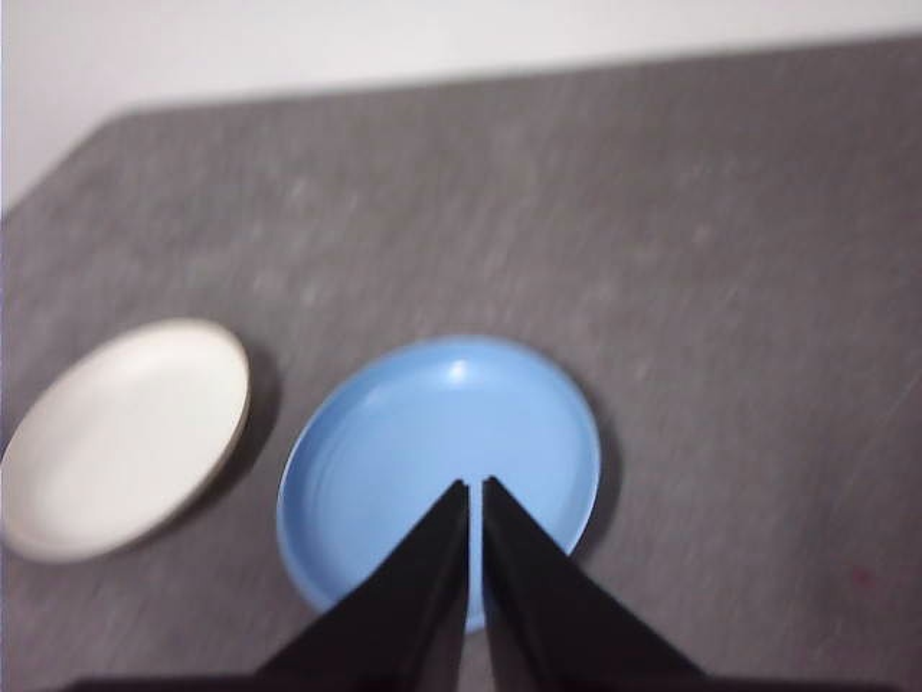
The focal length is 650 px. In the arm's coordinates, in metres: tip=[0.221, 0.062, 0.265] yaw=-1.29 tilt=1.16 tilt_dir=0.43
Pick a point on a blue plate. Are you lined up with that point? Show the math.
Blue plate: pixel (440, 454)
Going straight down, the gripper lands: below the image
Gap right in the image ≈ -0.094 m
Gap up in the image ≈ 0.177 m
Image right, in the arm's axes = (cos(yaw), sin(yaw)) = (cos(-1.29), sin(-1.29)) = (0.277, -0.961)
Image up, in the arm's axes = (-sin(yaw), cos(yaw)) = (0.961, 0.277)
Move = gap right × image right + gap up × image up = -0.094 × (0.277, -0.961) + 0.177 × (0.961, 0.277) = (0.144, 0.139) m
Goal = tip + move = (0.221, 0.062) + (0.144, 0.139) = (0.365, 0.201) m
Length of the move = √(0.144² + 0.139²) = 0.200 m
Lined up (within 0.02 m)? 0.200 ≥ 0.02, so no
